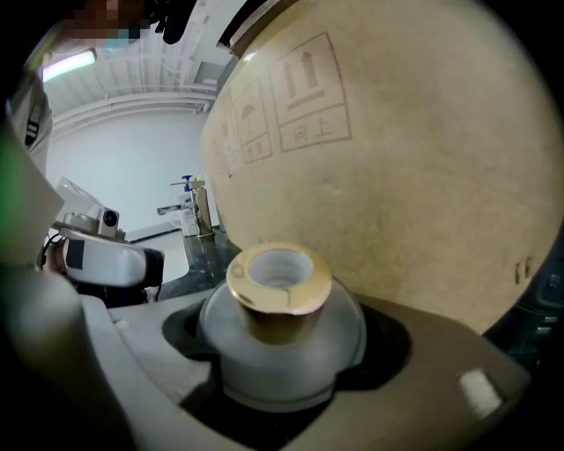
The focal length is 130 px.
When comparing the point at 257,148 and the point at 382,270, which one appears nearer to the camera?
the point at 382,270

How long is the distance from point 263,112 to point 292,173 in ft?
0.19

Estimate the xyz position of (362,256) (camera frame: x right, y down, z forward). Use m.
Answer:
(0.052, 0.022, 0.078)

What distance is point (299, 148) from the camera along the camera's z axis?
8.1 centimetres

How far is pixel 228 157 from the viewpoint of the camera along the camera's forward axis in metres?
0.17

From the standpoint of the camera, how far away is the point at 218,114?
0.15m

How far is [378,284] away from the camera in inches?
2.98

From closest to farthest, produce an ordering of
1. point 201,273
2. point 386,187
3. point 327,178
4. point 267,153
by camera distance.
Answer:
point 386,187
point 327,178
point 267,153
point 201,273

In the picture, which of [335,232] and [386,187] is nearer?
[386,187]

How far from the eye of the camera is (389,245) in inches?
2.48

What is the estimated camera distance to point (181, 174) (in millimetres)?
1798

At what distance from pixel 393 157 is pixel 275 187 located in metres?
0.09

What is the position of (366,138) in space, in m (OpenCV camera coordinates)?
(0.040, -0.041, 0.052)

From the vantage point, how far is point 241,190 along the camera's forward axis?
173mm

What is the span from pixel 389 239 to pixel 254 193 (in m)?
0.13

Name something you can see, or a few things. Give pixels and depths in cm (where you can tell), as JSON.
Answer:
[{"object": "bottle", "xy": [203, 212], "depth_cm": 38.2}, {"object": "gold collar", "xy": [278, 282]}]

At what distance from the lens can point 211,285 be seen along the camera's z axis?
0.580ft

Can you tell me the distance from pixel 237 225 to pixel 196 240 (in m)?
0.23
